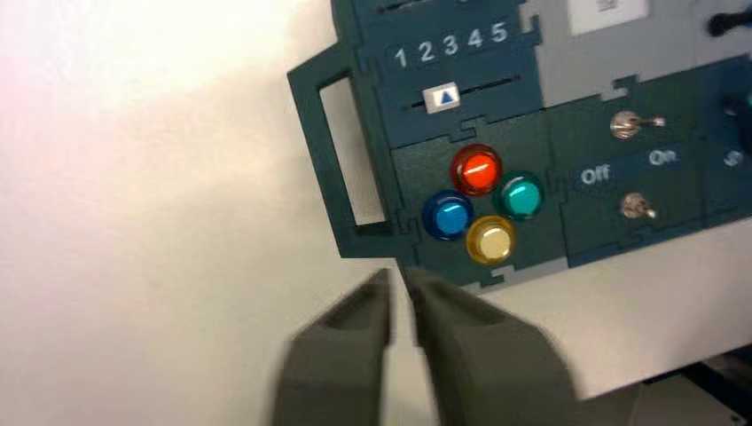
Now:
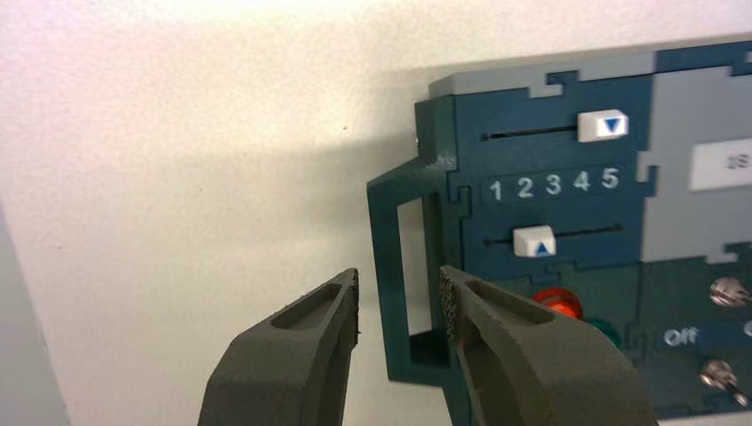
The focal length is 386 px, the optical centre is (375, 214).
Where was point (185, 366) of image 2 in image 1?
[64, 381]
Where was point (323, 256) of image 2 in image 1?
[156, 248]
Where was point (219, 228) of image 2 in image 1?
[54, 244]
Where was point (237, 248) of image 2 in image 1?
[76, 258]
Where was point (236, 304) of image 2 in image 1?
[92, 311]
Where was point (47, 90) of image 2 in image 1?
out of view
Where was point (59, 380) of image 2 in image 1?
out of view
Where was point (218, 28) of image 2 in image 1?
out of view
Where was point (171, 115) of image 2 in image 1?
out of view
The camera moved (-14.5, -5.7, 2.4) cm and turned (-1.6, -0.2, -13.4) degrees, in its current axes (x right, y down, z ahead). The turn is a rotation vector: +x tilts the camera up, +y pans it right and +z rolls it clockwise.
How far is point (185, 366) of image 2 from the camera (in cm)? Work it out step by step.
Match in image 1: (64, 381)
Lens distortion: small
Without the rotation = (64, 381) rotated by (1.6, 0.2, 13.4) degrees = (40, 293)
Parallax in x = 40 - 185 = -145 px
Pixels from centre = 40 - 375 = -335 px
Depth = (focal length * move right - pixels from centre * move ahead) / parallax = (386 * (-14.5) - (-335) * 2.4) / (-145) = (-5597 - (-804)) / (-145) = -4793 / (-145) = 33.1 cm
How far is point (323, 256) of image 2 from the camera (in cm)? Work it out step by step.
Match in image 1: (156, 248)
Lens distortion: small
Without the rotation = (156, 248) rotated by (1.6, 0.2, 13.4) degrees = (157, 186)
Parallax in x = 157 - 323 = -166 px
Pixels from centre = 157 - 375 = -218 px
Depth = (focal length * move right - pixels from centre * move ahead) / parallax = (386 * (-14.5) - (-218) * 2.4) / (-166) = (-5597 - (-523.2)) / (-166) = -5073.8 / (-166) = 30.6 cm
